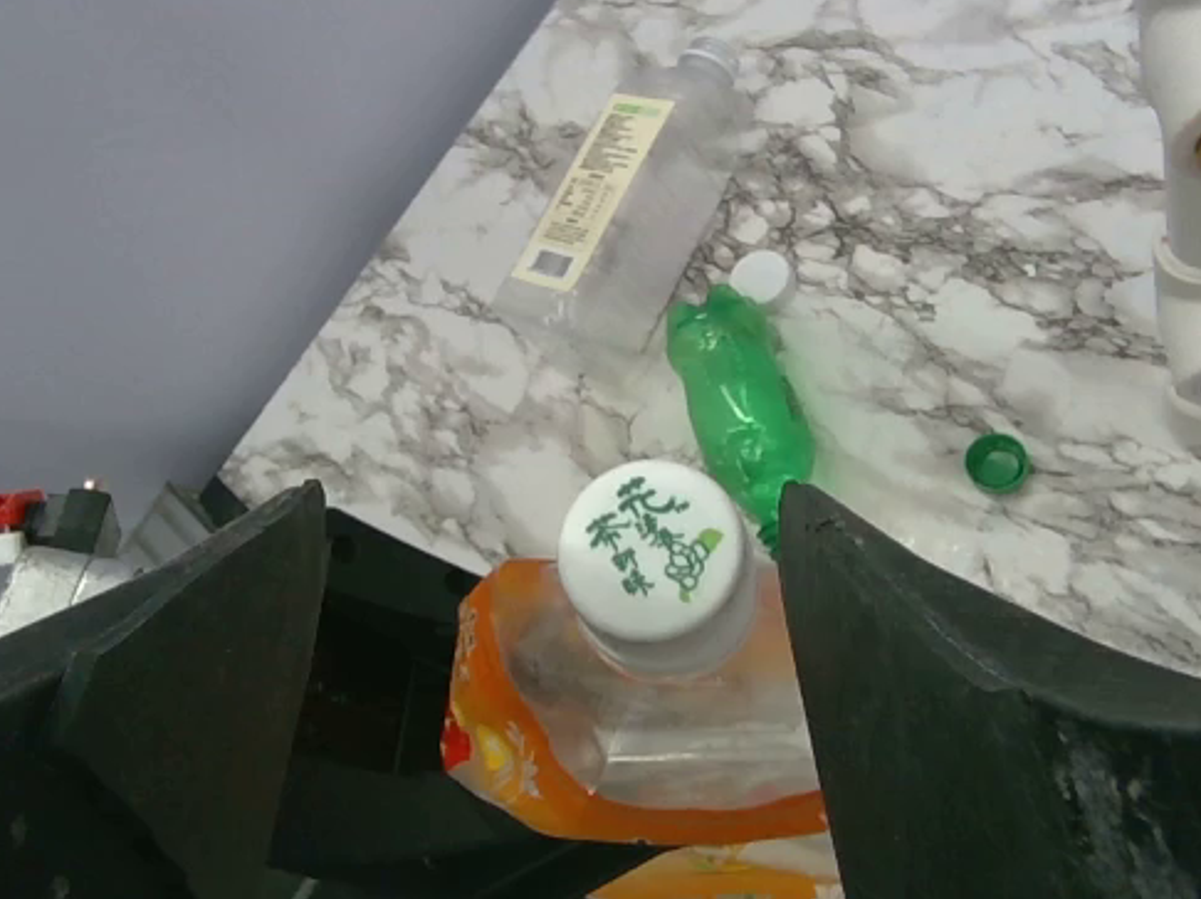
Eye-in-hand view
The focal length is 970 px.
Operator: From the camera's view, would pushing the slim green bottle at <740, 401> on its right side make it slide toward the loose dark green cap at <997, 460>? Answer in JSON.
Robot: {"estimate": "no"}
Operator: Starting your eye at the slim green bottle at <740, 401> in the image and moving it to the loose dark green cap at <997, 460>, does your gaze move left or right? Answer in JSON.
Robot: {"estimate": "right"}
